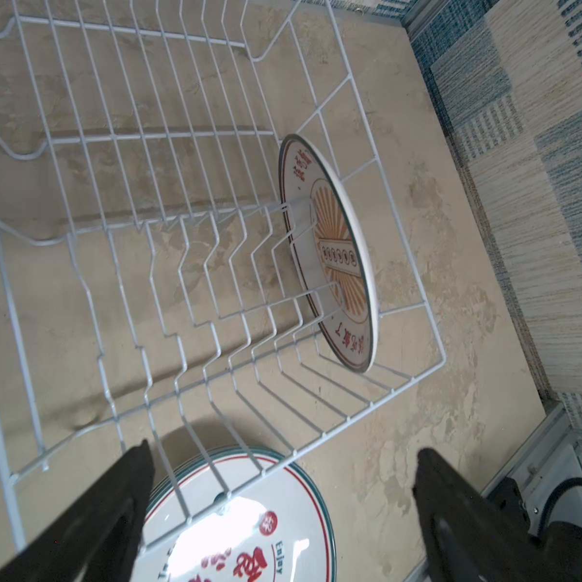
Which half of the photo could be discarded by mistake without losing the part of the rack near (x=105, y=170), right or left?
Right
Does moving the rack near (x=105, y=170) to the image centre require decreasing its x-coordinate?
No
